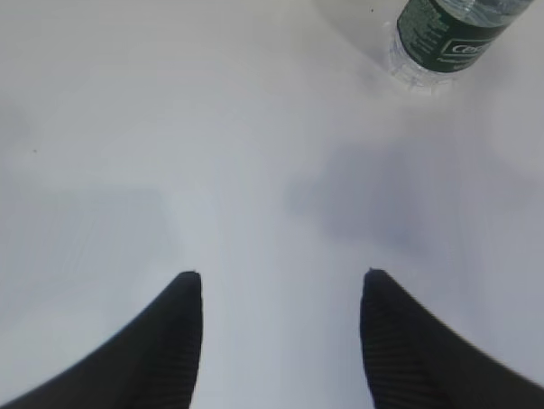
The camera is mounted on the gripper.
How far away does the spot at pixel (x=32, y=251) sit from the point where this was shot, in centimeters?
29.0 cm
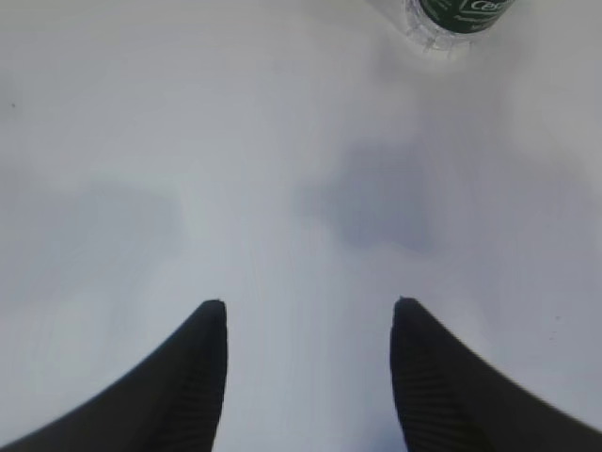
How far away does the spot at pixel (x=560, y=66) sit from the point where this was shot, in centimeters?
31.7 cm
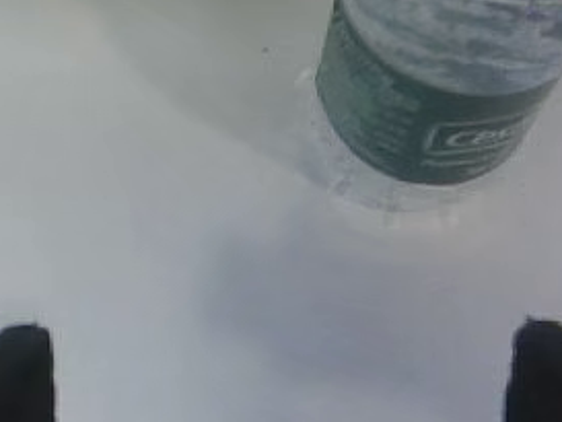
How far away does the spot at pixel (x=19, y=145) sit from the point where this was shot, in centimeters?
30.3 cm
